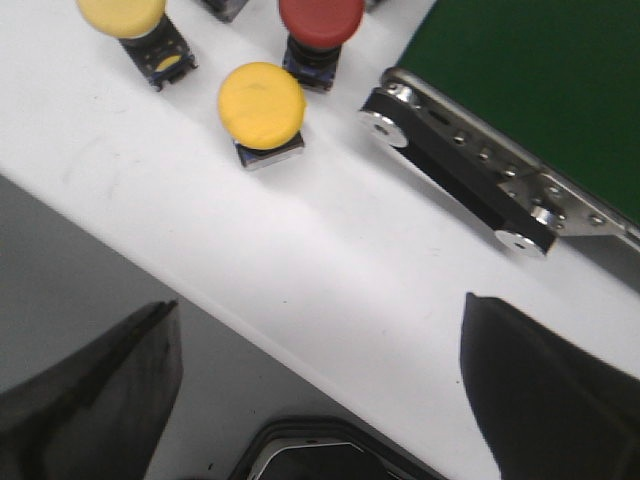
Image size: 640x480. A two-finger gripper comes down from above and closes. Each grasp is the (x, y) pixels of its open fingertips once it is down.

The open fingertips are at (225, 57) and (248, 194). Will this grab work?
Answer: Yes

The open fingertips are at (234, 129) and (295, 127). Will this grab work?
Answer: No

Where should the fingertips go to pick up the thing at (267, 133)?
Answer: [[202, 129], [325, 114]]

